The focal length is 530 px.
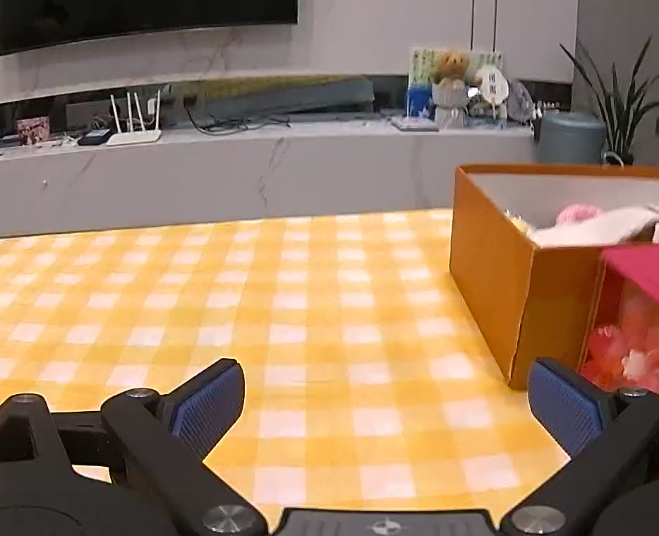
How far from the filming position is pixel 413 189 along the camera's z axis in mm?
1873

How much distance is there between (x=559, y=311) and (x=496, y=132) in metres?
1.635

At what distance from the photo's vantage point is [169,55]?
1825 mm

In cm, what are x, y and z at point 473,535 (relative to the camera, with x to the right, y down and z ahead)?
(1.8, 3.5, 6.0)

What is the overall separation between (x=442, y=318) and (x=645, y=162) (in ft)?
7.433

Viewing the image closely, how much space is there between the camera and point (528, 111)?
6.343 feet

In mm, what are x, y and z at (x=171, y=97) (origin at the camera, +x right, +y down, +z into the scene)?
(-621, -642, 1891)

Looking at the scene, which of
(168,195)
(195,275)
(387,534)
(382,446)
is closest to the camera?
(387,534)

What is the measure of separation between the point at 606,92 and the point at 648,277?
7.017ft

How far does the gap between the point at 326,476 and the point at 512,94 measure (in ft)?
6.459

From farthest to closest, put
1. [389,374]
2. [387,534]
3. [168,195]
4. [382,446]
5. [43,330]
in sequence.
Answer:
[168,195], [43,330], [389,374], [382,446], [387,534]

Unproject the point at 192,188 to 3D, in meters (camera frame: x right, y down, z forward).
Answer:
(-0.483, -0.272, 1.798)

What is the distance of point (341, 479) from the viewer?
29.6 centimetres

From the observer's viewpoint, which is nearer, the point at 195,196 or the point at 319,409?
the point at 319,409

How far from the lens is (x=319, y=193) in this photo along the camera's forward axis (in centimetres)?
184.8

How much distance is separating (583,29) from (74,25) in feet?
6.715

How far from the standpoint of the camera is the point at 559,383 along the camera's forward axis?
11.6 centimetres

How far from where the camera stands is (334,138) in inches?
69.62

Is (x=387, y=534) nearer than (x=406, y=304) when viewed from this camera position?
Yes

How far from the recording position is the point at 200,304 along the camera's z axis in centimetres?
49.1

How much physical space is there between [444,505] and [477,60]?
196.3cm

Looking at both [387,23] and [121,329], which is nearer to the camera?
[121,329]

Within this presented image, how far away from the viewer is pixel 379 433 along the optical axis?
33.2 cm
